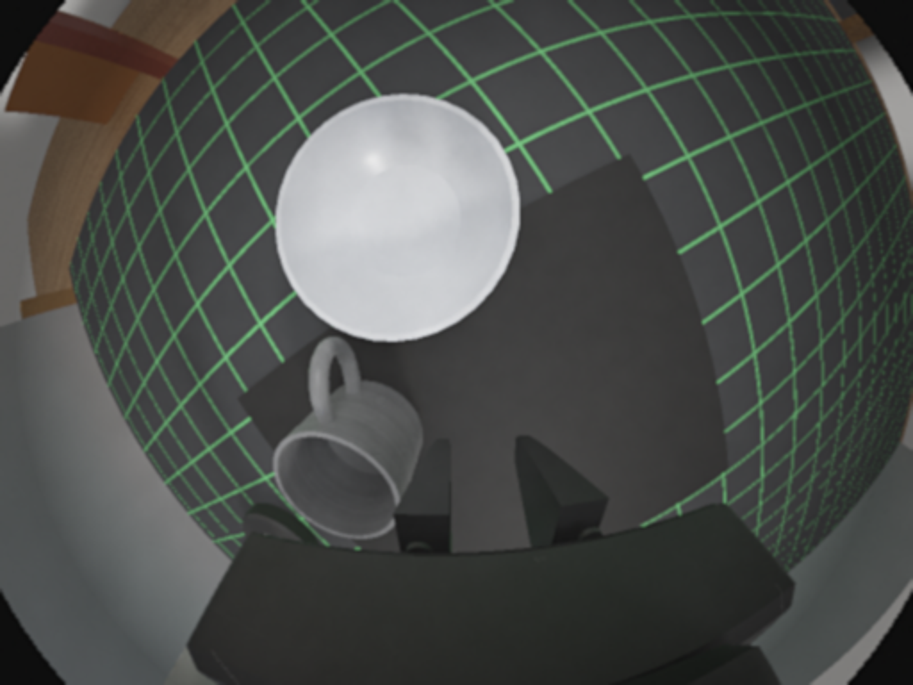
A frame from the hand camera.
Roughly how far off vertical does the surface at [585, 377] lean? 90°
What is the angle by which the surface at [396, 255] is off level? 1°
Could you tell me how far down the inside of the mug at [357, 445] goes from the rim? 6 cm
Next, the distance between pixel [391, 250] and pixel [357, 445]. 11 cm
